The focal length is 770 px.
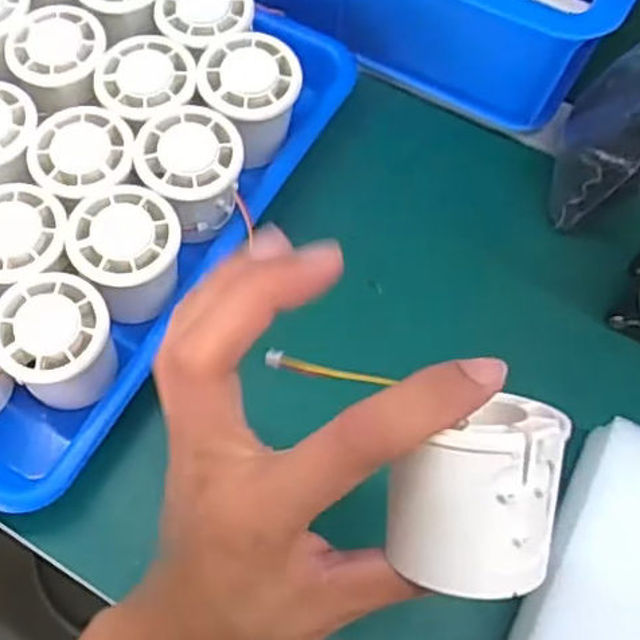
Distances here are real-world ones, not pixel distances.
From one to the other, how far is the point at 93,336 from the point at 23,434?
0.265 ft

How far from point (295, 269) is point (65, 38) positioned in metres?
0.281

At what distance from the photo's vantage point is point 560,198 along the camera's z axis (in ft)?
1.498

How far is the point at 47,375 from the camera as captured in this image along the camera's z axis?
0.352 meters

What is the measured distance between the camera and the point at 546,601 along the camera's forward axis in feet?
1.132

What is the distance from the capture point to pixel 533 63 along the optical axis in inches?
17.56

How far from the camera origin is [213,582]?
0.802 feet

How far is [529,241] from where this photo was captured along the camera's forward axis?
0.471m

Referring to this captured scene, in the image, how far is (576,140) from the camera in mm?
450

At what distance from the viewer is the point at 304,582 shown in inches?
9.97

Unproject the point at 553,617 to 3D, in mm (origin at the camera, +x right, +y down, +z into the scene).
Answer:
(99, 129, 341)

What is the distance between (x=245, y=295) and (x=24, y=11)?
1.021 feet

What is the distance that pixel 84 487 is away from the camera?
0.384 meters

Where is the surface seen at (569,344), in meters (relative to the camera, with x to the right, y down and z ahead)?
(0.134, 0.014, 0.441)

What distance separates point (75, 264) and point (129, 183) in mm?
54

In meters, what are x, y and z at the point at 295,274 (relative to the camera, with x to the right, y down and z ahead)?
(-0.008, -0.013, 0.234)

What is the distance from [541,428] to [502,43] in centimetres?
28.4
